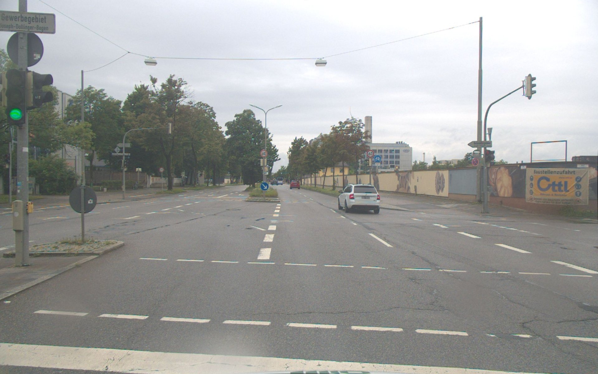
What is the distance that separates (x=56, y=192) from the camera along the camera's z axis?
46.6 m

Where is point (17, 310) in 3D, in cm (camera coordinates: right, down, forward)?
(-330, 139, 580)

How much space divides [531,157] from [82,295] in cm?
2506

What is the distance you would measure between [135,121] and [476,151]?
46106 millimetres

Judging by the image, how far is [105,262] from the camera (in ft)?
30.1

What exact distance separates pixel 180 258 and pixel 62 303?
366cm

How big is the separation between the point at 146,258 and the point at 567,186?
22570 mm

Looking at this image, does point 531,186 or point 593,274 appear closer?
point 593,274

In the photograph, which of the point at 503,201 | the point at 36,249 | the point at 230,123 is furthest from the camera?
the point at 230,123

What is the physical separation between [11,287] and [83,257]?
2.57 m

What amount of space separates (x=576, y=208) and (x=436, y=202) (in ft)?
34.6

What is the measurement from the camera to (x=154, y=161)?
3075 inches

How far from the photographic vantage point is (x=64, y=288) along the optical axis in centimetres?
691

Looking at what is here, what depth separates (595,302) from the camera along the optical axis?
6.70 metres

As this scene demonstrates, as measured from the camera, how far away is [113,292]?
6.81 m

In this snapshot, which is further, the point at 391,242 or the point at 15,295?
the point at 391,242

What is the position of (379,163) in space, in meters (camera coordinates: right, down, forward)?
(5.96, -1.53, 39.62)

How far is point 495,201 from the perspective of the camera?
101 ft

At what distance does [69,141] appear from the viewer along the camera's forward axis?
4108 centimetres

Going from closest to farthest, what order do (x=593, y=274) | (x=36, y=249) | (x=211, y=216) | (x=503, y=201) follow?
(x=593, y=274) < (x=36, y=249) < (x=211, y=216) < (x=503, y=201)

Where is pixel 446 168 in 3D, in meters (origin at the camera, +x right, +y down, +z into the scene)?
(11.01, -1.14, 38.79)

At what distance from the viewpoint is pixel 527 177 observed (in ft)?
88.4

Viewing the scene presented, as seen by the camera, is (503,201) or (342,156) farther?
(342,156)
